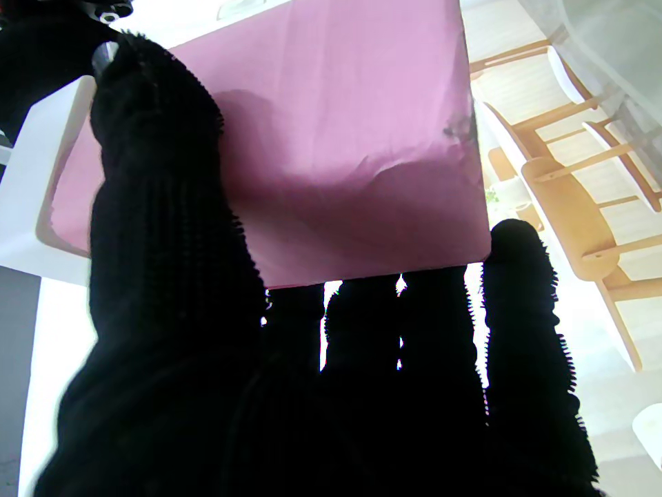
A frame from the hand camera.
i need the depth for the pink container @ column 346, row 139
(Unit: cm)

7.7 centimetres

Let me know the depth of point column 67, row 314. (Unit: cm)

73.1 centimetres

Point column 598, row 123 from the pink container @ column 346, row 139, distance in cm?

53.4 centimetres

Which is more close to camera, point column 658, row 418 or point column 344, row 168?

point column 344, row 168

how much deeper in the frame is point column 598, row 123 than point column 392, row 239
(Unit: cm)

37.2 centimetres

Which of these two is further from the camera: point column 560, row 435, point column 645, row 207?

point column 645, row 207

Estimate the true distance between point column 645, row 207 and point column 658, row 418. (Unit: cm)

22.4 centimetres

